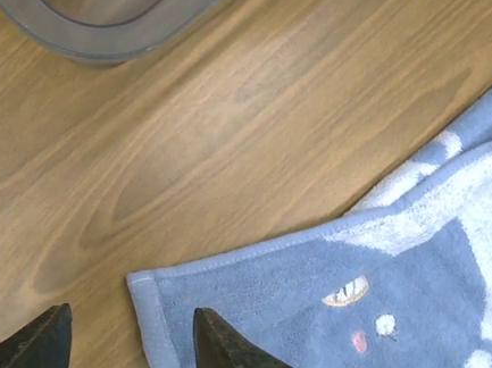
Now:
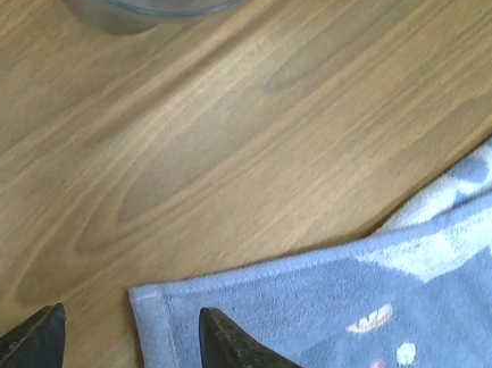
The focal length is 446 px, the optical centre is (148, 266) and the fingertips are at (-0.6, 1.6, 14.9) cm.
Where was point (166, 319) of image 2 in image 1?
[157, 298]
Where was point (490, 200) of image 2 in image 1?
[442, 176]
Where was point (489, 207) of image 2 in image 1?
[441, 183]
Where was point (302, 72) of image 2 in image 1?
[266, 82]
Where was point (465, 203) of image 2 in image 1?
[421, 182]
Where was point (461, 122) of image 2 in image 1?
[423, 112]
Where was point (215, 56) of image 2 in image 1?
[188, 76]
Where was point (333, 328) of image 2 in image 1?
[306, 300]
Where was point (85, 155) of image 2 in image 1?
[84, 167]
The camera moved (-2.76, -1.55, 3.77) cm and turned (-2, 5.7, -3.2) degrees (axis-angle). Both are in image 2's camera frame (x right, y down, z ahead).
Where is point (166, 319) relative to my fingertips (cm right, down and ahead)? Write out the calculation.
In image 1: (157, 298)
Lens distortion: small
Corrected for the turn = (157, 298) rotated by (2, -5.7, 3.2) degrees = (111, 282)
Parallax in x = 111 - 166 = -55 px
Pixels from centre = 111 - 148 = -37 px
Depth = (focal length × move right - pixels from centre × move ahead) / parallax = (446 × (-2.76) - (-37) × 3.77) / (-55) = (-1230.96 - (-139.49)) / (-55) = -1091.47 / (-55) = 19.8 cm
Right of the camera = (x - centre x) × depth / focal length = (166 - 148) × 19.8 / 446 = 0.8 cm
Down from the camera = (y - centre y) × depth / focal length = (319 - 266) × 19.8 / 446 = 2.4 cm
Offset = (right, down, depth) - fingertips = (0.8, 2.4, 19.8) - (-0.6, 1.6, 14.9) = (1.4, 0.8, 4.9) cm
Is that point where the fingertips would close? no
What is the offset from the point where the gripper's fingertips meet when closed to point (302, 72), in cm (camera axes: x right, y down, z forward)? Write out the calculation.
In image 1: (266, 82)
Lens distortion: small
Corrected for the turn = (266, 82) rotated by (2, -5.7, 3.2) degrees = (231, 73)
Parallax in x = 231 - 302 = -71 px
Pixels from centre = 231 - 148 = 83 px
Depth = (focal length × move right - pixels from centre × move ahead) / parallax = (446 × (-2.76) - 83 × 3.77) / (-71) = (-1230.96 - 312.91) / (-71) = -1543.87 / (-71) = 21.7 cm
Right of the camera ≈ 7.6 cm
Down from the camera ≈ -9.6 cm
Offset = (right, down, depth) - fingertips = (7.6, -9.6, 21.7) - (-0.6, 1.6, 14.9) = (8.2, -11.2, 6.8) cm
Is that point where the fingertips would close? no
